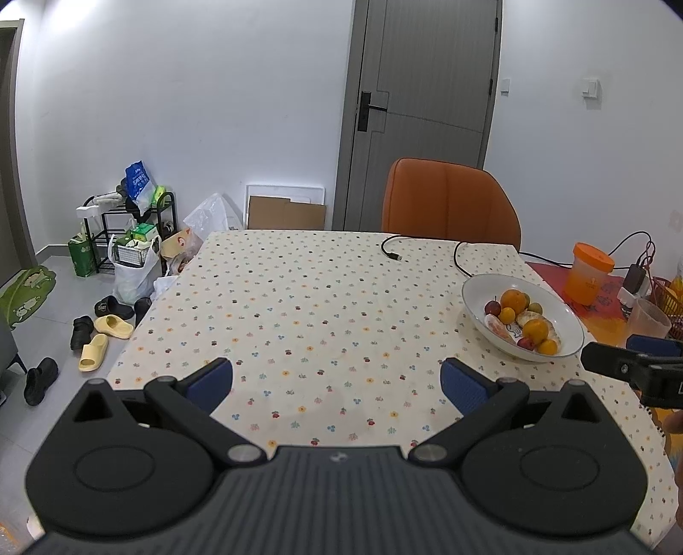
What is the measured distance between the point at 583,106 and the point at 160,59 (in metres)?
2.16

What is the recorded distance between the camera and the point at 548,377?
0.34 metres

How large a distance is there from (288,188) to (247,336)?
5.053ft

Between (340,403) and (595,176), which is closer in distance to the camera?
(340,403)

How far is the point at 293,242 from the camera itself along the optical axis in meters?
0.61

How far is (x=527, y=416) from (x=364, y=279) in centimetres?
43.4

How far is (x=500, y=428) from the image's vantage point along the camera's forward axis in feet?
0.23

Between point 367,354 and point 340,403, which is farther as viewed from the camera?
point 367,354

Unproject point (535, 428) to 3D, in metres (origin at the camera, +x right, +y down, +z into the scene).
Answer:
(0.048, 0.035, 0.061)

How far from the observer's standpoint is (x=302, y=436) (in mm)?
260

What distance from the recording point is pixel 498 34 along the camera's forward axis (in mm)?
1272

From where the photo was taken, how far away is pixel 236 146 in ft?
5.35

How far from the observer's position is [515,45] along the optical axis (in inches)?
46.35

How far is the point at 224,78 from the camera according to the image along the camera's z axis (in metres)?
1.42

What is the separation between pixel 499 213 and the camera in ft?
2.78

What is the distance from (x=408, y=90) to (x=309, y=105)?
557mm

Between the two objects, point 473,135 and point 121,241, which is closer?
point 121,241

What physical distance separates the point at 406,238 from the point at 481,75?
153.9 cm

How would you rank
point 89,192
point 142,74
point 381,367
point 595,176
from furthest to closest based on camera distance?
1. point 89,192
2. point 142,74
3. point 595,176
4. point 381,367

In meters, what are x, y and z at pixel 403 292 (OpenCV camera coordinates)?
(0.100, 0.011, 0.486)

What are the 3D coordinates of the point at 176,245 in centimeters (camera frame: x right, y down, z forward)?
(-93.6, -23.3, 166.5)

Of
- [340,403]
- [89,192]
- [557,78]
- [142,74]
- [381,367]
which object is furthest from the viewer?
[89,192]

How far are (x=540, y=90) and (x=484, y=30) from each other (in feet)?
2.04
